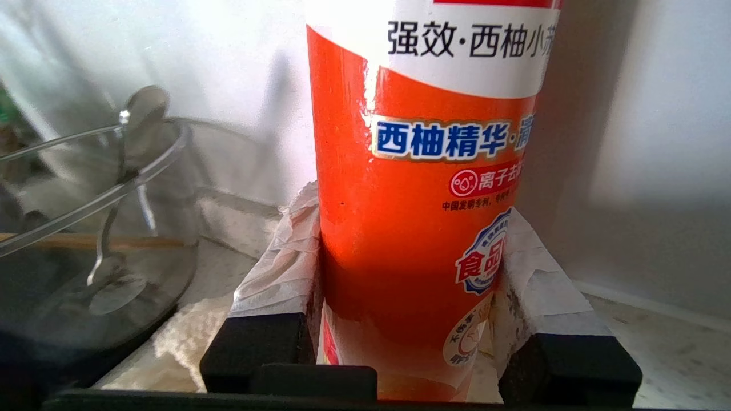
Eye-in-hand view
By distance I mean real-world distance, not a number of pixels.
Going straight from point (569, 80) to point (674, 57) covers 0.024 meters.
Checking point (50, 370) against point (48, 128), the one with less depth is point (50, 370).
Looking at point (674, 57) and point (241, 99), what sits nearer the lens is point (674, 57).
